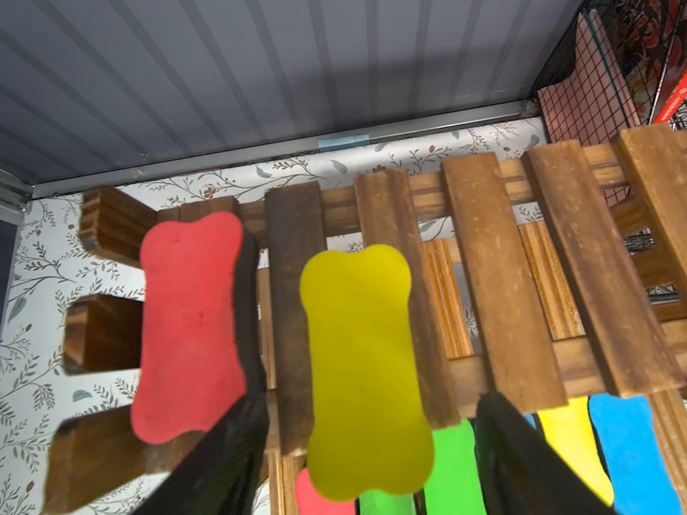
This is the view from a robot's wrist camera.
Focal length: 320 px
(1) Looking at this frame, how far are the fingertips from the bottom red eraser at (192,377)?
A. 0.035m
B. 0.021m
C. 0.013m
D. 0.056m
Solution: D
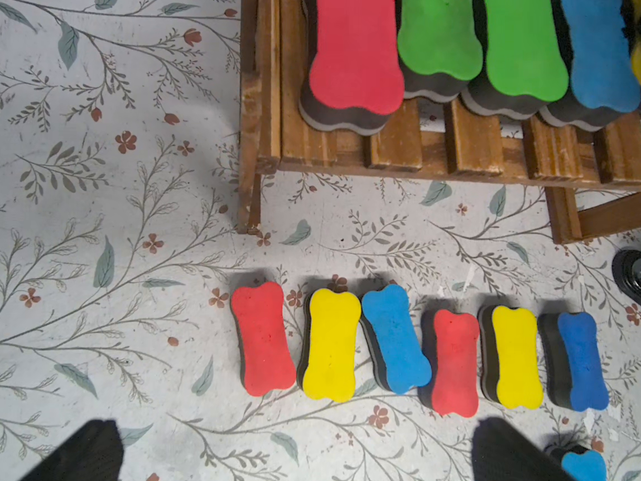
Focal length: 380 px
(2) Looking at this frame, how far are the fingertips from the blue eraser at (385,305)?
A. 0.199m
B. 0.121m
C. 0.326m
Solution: A
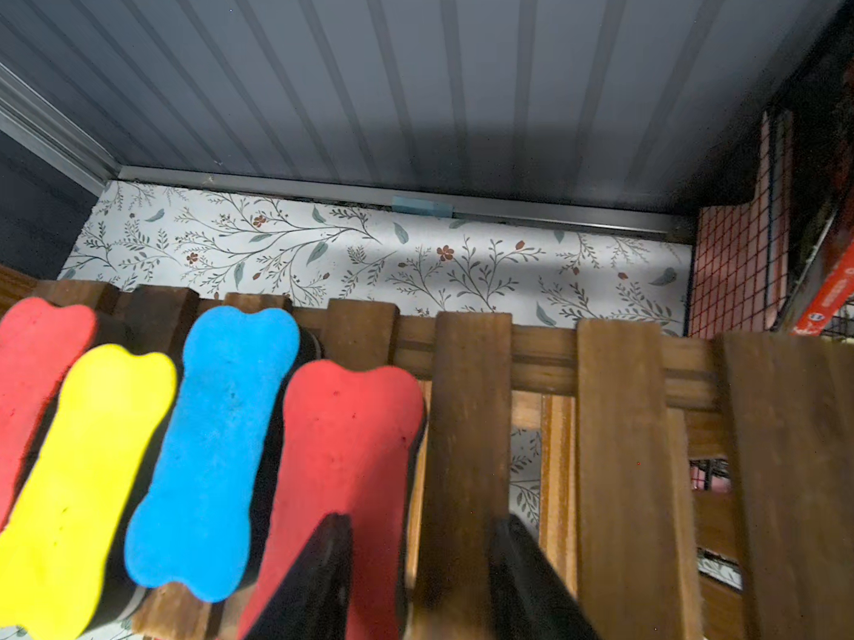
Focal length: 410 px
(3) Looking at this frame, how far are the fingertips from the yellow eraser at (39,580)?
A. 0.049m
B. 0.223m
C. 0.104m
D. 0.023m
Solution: C
